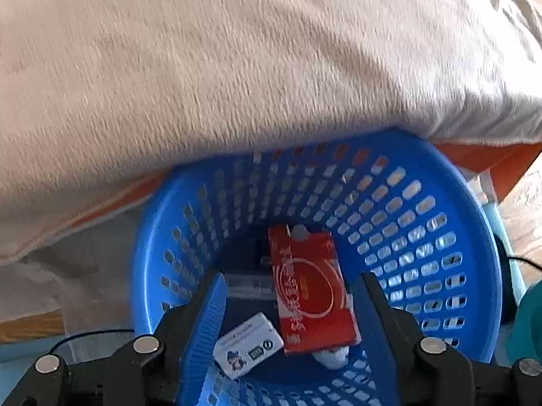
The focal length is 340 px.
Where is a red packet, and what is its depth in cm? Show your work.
Location: (314, 293)
Edge pixels: (275, 292), (344, 283)
Size in pixels = sqrt((344 - 275)^2 + (292 - 283)^2) = 70 px
Real size ≈ 7.6 cm
Distance = focal length * real size / size in pixels = 340 * 7.6 / 70 = 36.9 cm
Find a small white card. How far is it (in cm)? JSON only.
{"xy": [249, 345], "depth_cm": 30.8}
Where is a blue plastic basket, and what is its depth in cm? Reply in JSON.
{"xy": [429, 225], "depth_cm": 28.2}
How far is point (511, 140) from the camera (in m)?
0.295
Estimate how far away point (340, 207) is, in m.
0.366
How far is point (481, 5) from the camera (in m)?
0.262
